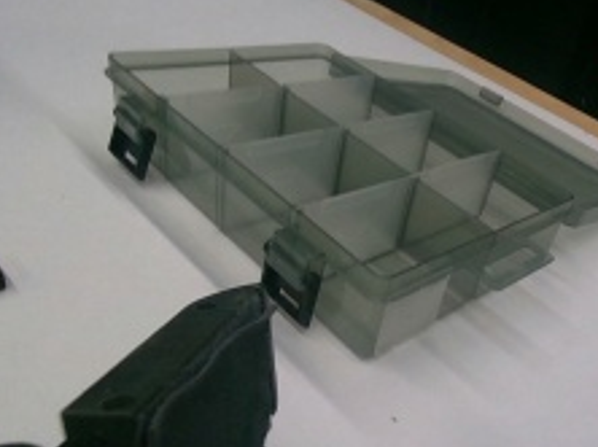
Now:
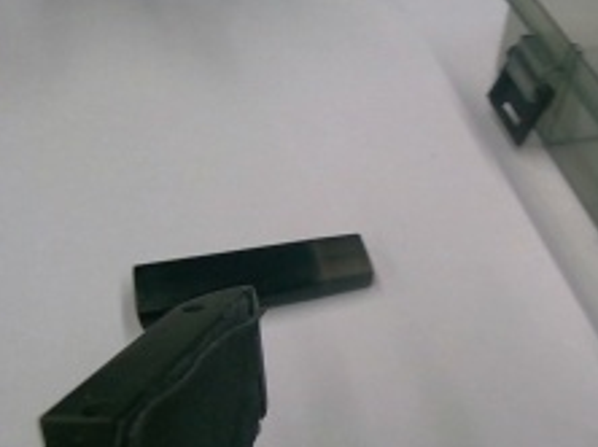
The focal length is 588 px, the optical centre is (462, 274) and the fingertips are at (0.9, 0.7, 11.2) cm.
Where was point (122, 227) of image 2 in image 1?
out of view
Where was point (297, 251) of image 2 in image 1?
out of view
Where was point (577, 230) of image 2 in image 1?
[199, 228]
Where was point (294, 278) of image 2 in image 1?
out of view
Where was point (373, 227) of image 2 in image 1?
[4, 251]
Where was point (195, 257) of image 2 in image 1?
out of view
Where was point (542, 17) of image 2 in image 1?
[136, 83]
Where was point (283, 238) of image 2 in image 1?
out of view
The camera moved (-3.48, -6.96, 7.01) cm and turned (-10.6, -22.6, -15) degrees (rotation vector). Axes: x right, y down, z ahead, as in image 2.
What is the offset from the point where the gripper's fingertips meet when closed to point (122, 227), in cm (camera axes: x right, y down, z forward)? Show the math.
Match in image 1: out of view, so can't triangulate
Depth ≈ 16.9 cm
Right of the camera = (x − centre x) × depth ÷ focal length = (122 − 462) × 16.9 ÷ 588 = -9.8 cm
Down from the camera = (y − centre y) × depth ÷ focal length = (227 − 274) × 16.9 ÷ 588 = -1.4 cm
From the fingertips = (right, down, depth) − fingertips = (-9.8, -1.4, 16.9) − (0.9, 0.7, 11.2) = (-10.7, -2.1, 5.7) cm
Would closing now pinch that exact spot? no
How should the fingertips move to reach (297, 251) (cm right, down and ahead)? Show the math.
Match in image 1: out of view, so can't triangulate
Depth ≈ 16.5 cm
Right of the camera = (x − centre x) × depth ÷ focal length = (297 − 462) × 16.5 ÷ 588 = -4.6 cm
Down from the camera = (y − centre y) × depth ÷ focal length = (251 − 274) × 16.5 ÷ 588 = -0.6 cm
From the fingertips = (right, down, depth) − fingertips = (-4.6, -0.6, 16.5) − (0.9, 0.7, 11.2) = (-5.5, -1.3, 5.3) cm
Would closing now pinch that exact spot? no
